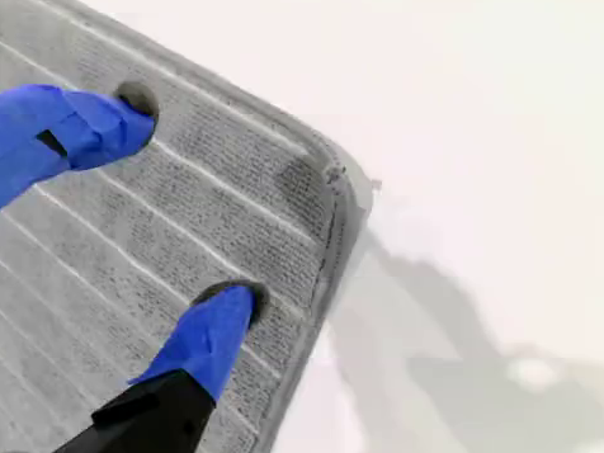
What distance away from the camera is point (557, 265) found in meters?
0.153

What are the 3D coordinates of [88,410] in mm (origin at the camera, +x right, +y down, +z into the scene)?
(-96, 82, 254)

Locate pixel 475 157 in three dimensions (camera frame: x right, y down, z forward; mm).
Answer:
(48, -19, 163)

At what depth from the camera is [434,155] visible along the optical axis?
169 mm

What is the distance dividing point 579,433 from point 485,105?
0.090 meters

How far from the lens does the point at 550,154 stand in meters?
0.152

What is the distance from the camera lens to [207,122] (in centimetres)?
20.7

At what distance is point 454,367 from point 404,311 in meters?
0.022

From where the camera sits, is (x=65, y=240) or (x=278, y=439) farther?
(x=65, y=240)

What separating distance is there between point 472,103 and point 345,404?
0.102 meters

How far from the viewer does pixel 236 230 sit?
0.671ft

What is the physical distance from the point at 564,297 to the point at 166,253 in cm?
14.0

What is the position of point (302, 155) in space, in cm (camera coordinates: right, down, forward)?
(0.0, -2.3, 18.8)

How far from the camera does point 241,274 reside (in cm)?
20.5

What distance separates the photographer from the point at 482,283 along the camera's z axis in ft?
0.536

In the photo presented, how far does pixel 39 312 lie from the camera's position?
0.269 m

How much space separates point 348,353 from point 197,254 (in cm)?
6.9

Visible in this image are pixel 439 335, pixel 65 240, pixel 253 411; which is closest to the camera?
pixel 439 335

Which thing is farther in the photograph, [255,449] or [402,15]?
[255,449]

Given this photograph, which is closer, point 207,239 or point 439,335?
point 439,335

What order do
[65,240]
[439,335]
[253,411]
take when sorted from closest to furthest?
[439,335]
[253,411]
[65,240]

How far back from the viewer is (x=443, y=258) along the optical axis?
0.169m

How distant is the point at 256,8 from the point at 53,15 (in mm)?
105
